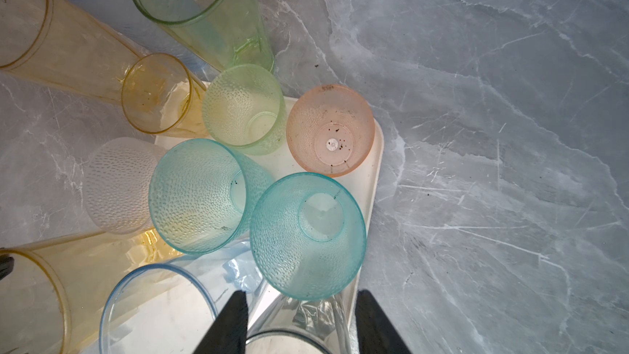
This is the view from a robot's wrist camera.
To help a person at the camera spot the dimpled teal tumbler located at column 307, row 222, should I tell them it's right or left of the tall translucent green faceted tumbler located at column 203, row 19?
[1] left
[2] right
2
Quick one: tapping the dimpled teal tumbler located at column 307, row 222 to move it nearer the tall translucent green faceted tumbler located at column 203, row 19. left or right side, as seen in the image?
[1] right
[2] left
1
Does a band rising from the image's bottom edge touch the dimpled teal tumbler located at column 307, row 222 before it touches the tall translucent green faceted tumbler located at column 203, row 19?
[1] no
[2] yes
2
